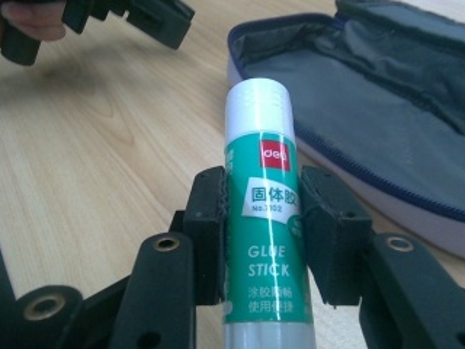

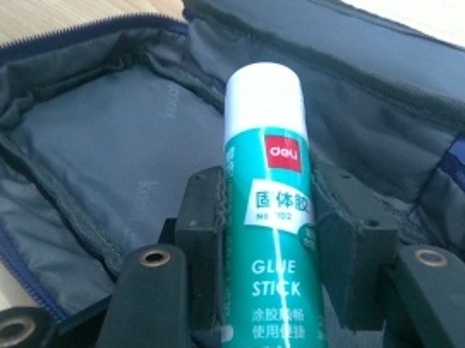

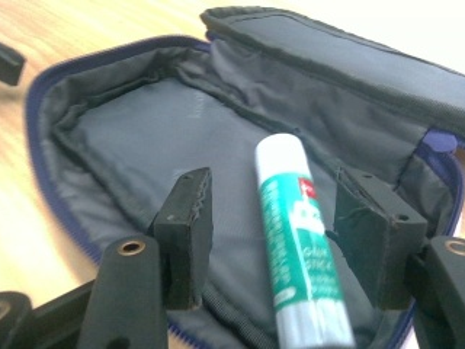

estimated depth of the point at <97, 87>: 204 mm.
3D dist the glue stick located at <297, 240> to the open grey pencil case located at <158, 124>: 122 mm.
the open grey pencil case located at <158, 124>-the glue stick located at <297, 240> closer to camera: The glue stick.
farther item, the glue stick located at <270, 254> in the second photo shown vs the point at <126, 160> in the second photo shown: The point at <126, 160> in the second photo shown.
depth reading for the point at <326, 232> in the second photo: 84 mm.
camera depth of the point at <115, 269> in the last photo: 62 mm.
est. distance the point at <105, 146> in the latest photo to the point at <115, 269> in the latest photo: 139 mm.
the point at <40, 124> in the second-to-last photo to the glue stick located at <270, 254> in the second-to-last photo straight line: 153 mm.
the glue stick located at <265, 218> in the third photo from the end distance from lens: 86 mm.
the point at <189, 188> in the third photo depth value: 88 mm.
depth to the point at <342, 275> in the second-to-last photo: 77 mm.
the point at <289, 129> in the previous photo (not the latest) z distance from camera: 105 mm.
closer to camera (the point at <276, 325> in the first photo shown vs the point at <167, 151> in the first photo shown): The point at <276, 325> in the first photo shown.
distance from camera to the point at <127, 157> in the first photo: 222 mm.
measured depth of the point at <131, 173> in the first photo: 213 mm.
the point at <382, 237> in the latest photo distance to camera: 72 mm.
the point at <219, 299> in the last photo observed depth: 128 mm.
